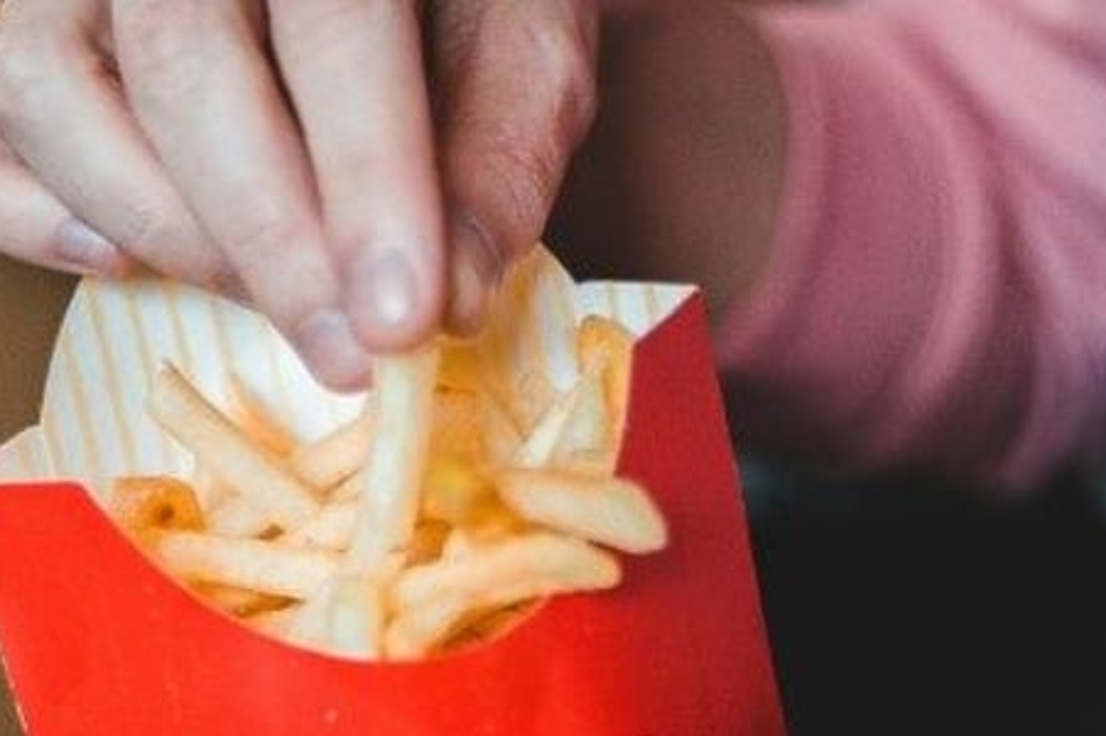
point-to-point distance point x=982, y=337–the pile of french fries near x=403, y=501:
30 cm.
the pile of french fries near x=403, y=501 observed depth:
59 cm.
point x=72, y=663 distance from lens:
62 cm.
